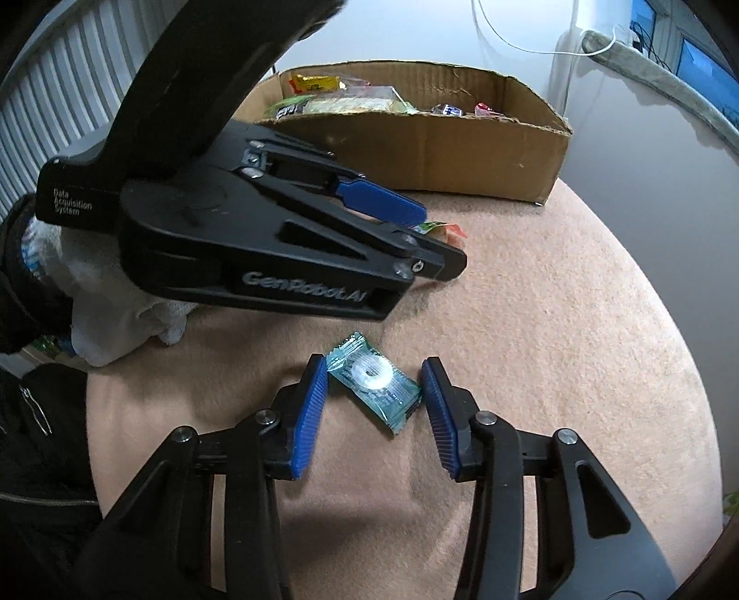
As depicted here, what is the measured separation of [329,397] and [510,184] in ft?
0.573

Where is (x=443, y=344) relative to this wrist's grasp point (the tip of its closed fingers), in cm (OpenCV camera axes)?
(3.3, -1.2, 0.2)

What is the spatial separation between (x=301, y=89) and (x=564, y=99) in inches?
24.28

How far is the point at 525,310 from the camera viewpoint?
0.138m

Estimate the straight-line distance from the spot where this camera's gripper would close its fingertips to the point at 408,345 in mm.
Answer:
20

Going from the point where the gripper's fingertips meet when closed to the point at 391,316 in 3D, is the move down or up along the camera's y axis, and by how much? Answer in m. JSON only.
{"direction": "up", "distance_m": 0.025}

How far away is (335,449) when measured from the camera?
0.349 ft

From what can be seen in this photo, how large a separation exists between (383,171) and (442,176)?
39 millimetres

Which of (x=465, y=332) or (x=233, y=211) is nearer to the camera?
(x=233, y=211)

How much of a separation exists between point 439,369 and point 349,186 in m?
0.099

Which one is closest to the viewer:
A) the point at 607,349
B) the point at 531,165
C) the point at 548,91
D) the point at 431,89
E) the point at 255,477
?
the point at 255,477

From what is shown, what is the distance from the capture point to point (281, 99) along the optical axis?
0.259m

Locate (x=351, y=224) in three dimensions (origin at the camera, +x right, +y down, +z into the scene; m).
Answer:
(-0.006, -0.022, 0.090)

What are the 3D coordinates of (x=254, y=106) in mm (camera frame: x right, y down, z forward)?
(-111, -177, 211)

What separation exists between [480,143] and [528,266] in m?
0.080

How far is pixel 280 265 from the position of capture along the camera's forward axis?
0.206 ft

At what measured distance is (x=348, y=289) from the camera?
76 millimetres

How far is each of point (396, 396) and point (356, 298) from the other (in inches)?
2.20

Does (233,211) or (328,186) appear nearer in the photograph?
(233,211)

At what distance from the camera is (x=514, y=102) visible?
8.41 inches

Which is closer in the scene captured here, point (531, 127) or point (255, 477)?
point (255, 477)

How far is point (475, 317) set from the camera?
0.138 metres

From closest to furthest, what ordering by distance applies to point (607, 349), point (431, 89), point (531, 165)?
point (607, 349) → point (531, 165) → point (431, 89)

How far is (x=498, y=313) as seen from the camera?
13.8 centimetres

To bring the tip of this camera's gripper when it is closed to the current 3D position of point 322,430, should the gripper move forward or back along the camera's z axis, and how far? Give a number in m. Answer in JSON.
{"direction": "back", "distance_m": 0.018}

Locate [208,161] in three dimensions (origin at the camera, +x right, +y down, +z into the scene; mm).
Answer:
(-50, -41, 71)

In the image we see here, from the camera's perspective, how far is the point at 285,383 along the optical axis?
0.401 feet
